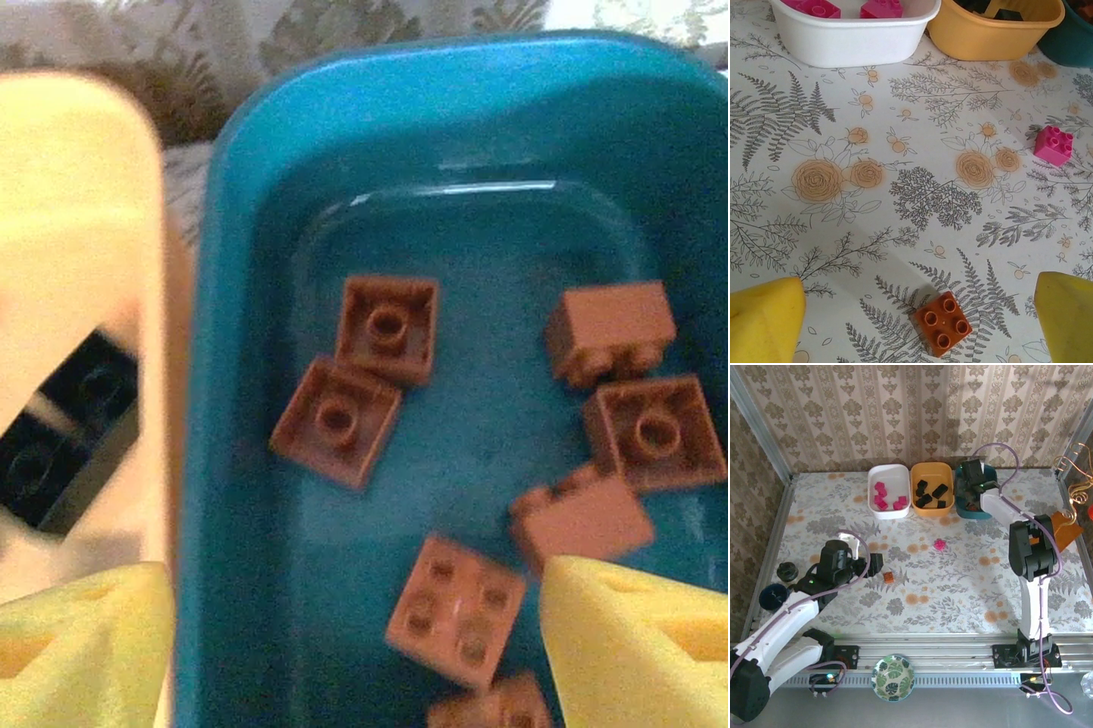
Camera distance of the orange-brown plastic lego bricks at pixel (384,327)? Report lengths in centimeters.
20.7 centimetres.
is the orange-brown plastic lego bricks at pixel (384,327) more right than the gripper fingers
Yes.
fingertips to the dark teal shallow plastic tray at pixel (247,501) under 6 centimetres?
No.
